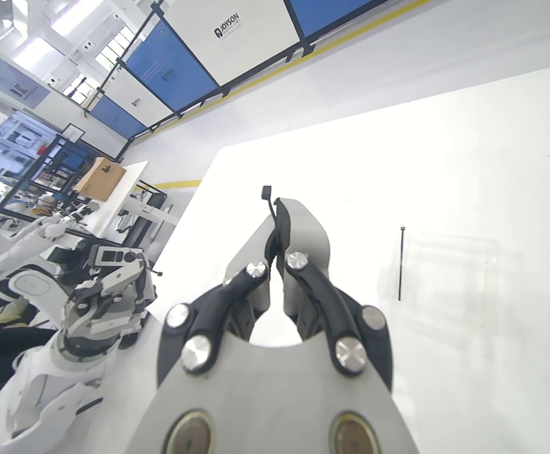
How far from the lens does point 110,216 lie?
138.6 centimetres

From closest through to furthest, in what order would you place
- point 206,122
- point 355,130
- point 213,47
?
1. point 355,130
2. point 213,47
3. point 206,122

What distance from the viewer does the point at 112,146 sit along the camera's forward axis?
13.880 feet

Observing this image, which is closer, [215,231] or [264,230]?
[264,230]

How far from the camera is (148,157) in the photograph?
3542 millimetres

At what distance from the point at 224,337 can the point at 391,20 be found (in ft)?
7.897

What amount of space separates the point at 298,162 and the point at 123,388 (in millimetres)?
1951

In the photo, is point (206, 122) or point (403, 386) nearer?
point (403, 386)

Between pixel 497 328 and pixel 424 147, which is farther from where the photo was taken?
pixel 424 147

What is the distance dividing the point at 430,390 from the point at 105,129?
5.709m

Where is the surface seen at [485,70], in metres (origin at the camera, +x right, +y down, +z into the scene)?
(1.119, -0.830, 0.895)

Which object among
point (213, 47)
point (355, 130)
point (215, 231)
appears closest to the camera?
point (355, 130)

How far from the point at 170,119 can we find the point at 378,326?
15.372ft

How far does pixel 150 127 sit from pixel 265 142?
15.084 feet

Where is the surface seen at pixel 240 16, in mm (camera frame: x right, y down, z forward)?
(-345, -2129, 1871)

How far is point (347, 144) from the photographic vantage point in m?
0.407

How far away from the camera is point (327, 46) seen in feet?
5.953

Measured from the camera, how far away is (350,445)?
0.046 m

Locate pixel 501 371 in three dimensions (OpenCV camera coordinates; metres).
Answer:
(0.225, 0.142, 0.188)

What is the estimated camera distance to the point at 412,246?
0.896 ft

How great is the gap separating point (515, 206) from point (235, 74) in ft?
10.117

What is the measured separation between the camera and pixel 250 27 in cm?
194.1

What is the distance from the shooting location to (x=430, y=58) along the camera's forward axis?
3.657ft
